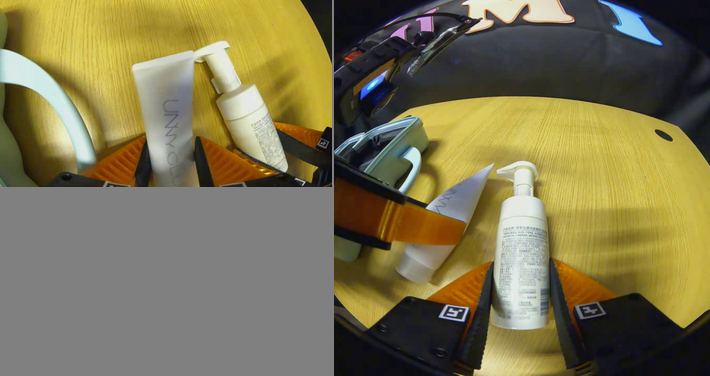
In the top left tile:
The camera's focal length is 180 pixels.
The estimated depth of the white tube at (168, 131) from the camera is 12 centimeters.
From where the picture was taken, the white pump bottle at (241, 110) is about 16 centimeters away.
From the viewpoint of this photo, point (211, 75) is 19 centimeters away.
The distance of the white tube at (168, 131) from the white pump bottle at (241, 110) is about 8 centimeters.
